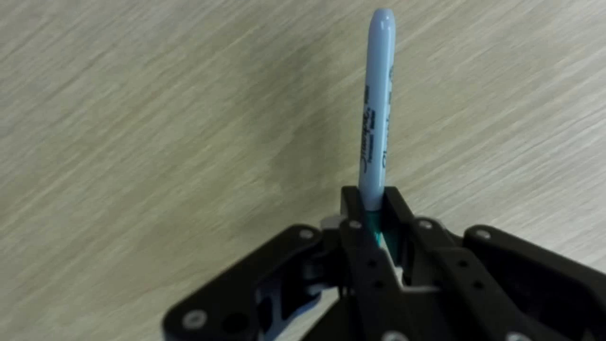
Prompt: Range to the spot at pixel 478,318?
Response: 7.5 cm

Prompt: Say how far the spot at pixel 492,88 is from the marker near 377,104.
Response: 7.5 cm

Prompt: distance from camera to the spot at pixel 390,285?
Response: 8.9 cm

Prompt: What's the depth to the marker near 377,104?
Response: 13.9 cm

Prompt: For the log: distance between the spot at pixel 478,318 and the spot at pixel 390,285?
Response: 2.1 cm

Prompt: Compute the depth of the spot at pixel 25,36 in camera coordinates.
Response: 14.6 cm

